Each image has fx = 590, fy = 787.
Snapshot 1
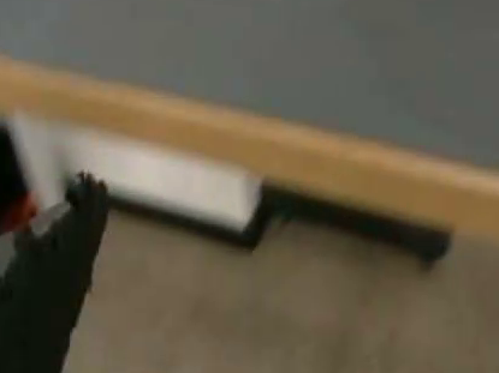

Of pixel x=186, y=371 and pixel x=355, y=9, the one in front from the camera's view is pixel x=355, y=9.
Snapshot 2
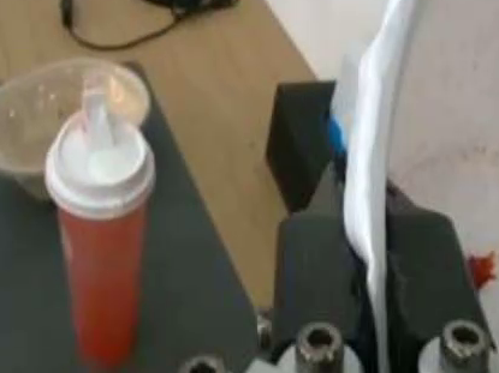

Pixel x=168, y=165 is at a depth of 789 mm.
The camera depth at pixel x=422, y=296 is 97 mm.
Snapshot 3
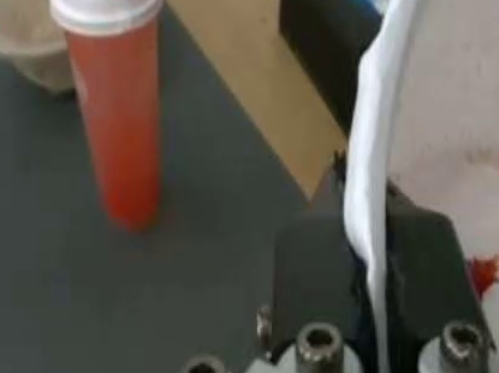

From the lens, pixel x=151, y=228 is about 590 mm away.
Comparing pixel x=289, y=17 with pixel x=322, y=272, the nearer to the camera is pixel x=322, y=272.
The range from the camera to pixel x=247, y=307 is 535 mm.
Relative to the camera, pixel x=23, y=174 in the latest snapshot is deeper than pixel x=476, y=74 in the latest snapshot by 447 mm.
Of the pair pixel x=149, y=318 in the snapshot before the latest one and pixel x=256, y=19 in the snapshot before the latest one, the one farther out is pixel x=256, y=19 in the snapshot before the latest one.
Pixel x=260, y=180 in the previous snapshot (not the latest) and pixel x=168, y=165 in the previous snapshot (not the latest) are 124 mm apart.
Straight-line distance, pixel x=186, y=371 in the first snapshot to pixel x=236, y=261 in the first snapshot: 249 mm.
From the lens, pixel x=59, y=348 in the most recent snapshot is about 510 mm away.
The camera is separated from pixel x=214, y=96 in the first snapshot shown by 309 mm.
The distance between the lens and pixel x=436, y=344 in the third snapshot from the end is 1171 mm.
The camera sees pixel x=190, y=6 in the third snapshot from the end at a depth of 373 mm.
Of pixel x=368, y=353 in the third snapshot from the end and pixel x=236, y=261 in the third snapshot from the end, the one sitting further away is pixel x=236, y=261 in the third snapshot from the end.
